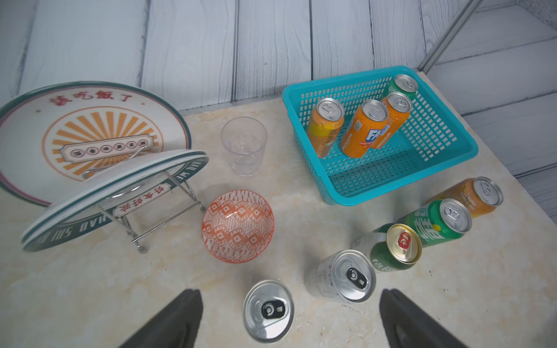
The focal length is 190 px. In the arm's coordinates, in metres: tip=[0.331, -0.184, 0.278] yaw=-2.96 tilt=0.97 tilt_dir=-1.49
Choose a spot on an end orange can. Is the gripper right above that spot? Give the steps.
End orange can: pixel (397, 102)
Where the gripper would land: (269, 295)
Gap right in the picture: about 0.248 m
Gap up in the picture: about 0.319 m
Picture right, in the arm's axes = (cos(yaw), sin(yaw)) = (cos(-2.96), sin(-2.96)) = (-0.984, -0.181)
Picture up, in the arm's axes = (-sin(yaw), cos(yaw)) = (0.181, -0.984)
Move = gap right * picture right + gap up * picture up = 0.248 * (-0.984, -0.181) + 0.319 * (0.181, -0.984) = (-0.186, -0.359) m
Goal = tip + move = (0.331, -0.184) + (-0.186, -0.359) = (0.145, -0.543) m
Distance to move = sqrt((-0.186)^2 + (-0.359)^2) = 0.404 m
Lined up (within 0.02 m)? 0.404 >= 0.02, so no
